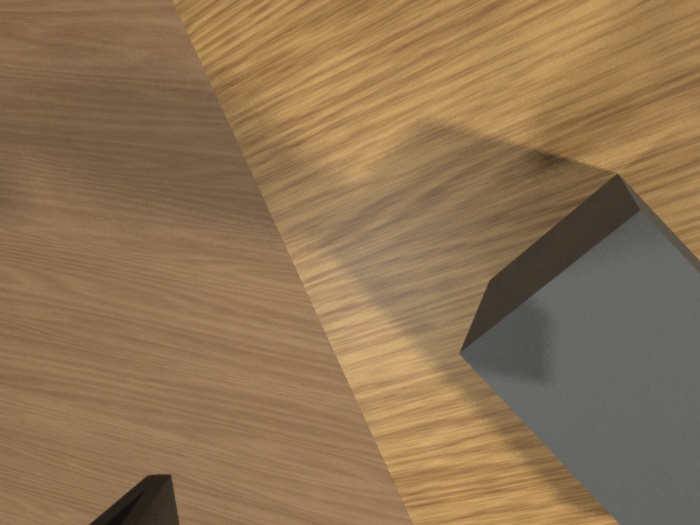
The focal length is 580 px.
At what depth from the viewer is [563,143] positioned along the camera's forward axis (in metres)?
0.18

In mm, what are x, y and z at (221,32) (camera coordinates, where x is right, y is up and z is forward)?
(-46, 83, 211)

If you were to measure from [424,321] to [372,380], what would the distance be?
1.36 inches

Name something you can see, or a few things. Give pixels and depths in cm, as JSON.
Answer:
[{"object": "block", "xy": [648, 370], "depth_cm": 13.0}]

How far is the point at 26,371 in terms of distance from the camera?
0.30 metres

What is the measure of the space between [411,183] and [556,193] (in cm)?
4.9

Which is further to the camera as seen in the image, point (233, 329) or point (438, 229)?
point (233, 329)

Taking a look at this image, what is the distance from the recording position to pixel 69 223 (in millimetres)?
260

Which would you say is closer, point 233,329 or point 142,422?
point 233,329

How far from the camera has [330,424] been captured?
0.24 m

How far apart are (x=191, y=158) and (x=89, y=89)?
0.168 feet

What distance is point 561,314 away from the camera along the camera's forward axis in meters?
0.13

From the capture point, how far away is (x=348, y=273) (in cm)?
22.0

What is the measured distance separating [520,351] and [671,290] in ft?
0.12

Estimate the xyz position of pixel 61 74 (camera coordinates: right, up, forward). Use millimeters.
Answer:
(-115, 75, 240)

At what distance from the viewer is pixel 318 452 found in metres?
0.25

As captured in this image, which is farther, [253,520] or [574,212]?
[253,520]

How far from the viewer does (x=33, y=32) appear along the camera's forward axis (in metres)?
0.24
